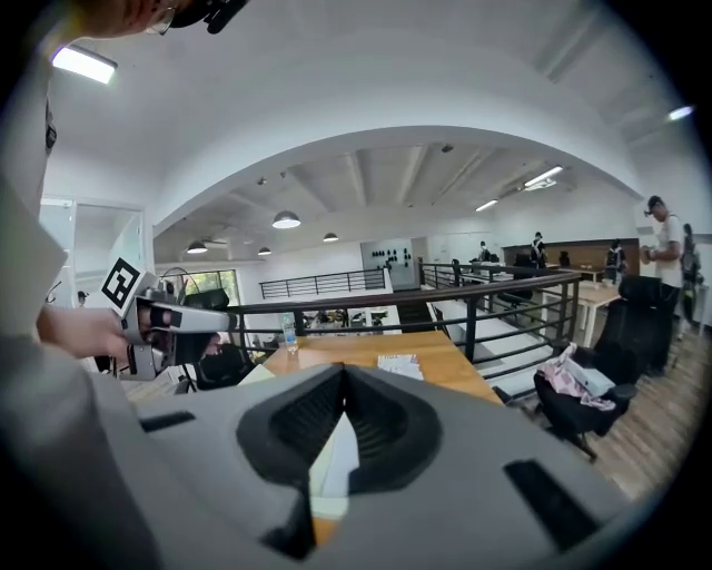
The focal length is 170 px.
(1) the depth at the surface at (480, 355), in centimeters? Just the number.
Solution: 197
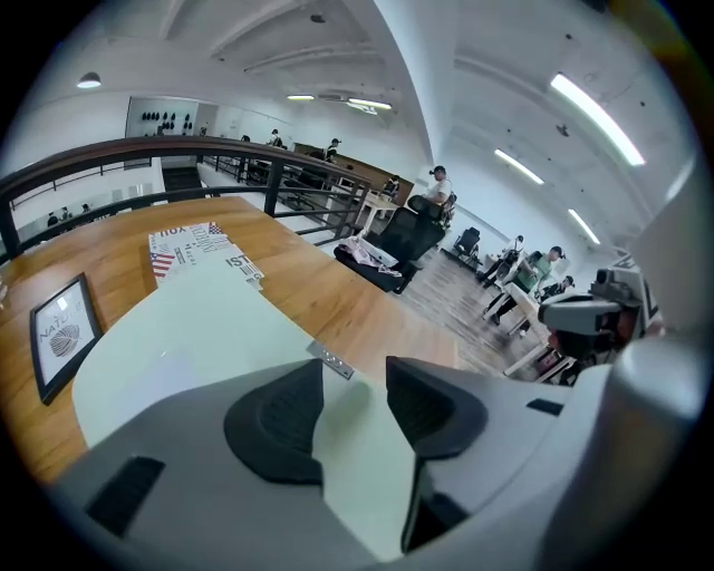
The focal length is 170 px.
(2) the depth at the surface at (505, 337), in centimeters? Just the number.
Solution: 215
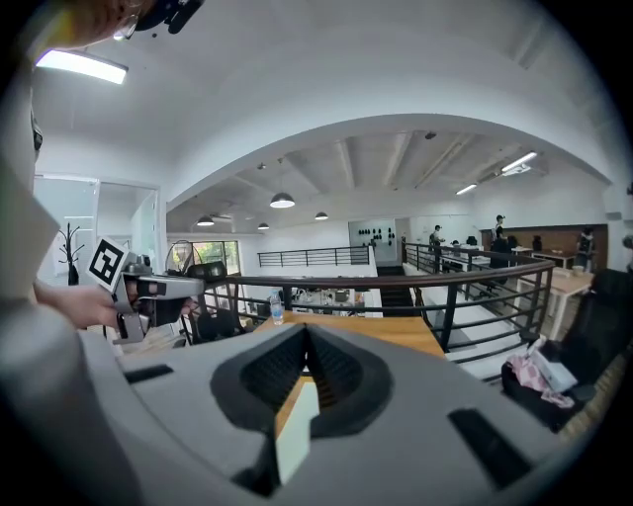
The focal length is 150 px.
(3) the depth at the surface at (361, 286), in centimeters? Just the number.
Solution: 101
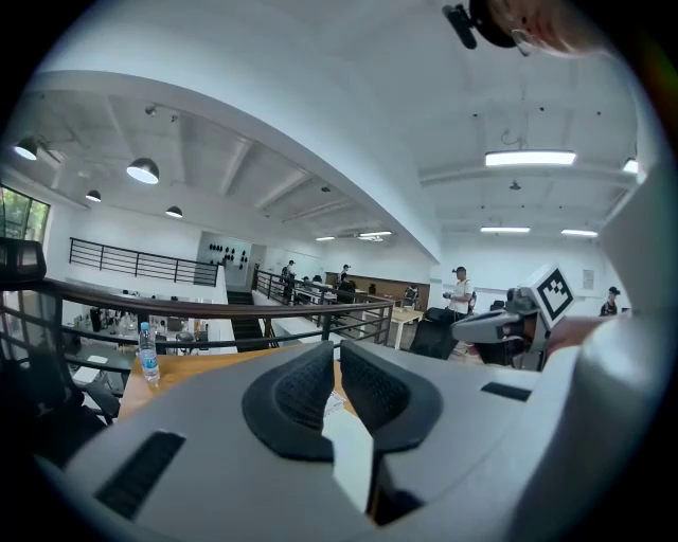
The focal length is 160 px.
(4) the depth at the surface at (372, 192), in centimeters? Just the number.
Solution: 168
